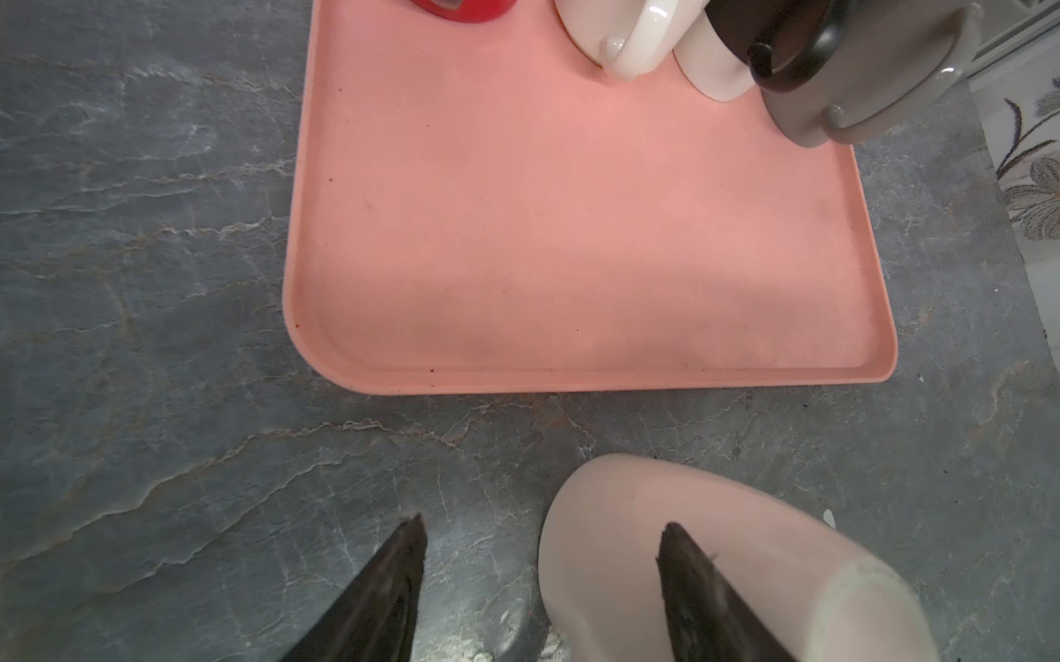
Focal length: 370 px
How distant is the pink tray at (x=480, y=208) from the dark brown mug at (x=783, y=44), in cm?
18.6 cm
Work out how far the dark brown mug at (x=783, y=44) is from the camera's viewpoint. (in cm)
The depth is 20.1 cm.
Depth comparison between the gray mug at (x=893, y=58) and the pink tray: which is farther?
The gray mug is more distant.
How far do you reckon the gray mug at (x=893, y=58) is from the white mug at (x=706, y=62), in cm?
My estimate is 10.6 cm.
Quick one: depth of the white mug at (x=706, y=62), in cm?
24.2 cm from the camera.
